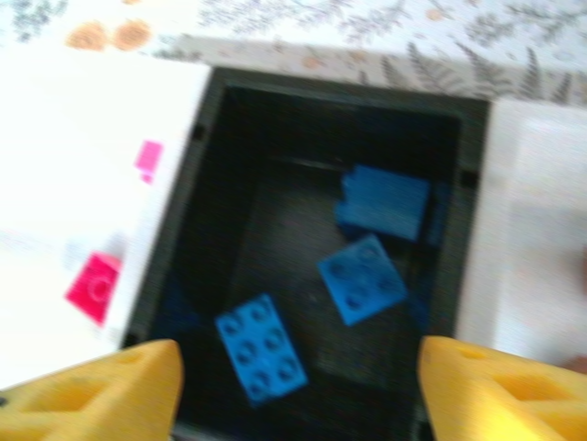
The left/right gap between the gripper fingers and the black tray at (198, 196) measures 0.043m to the left.
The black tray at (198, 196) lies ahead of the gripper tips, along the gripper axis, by 0.077m.
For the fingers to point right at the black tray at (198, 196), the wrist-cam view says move up.
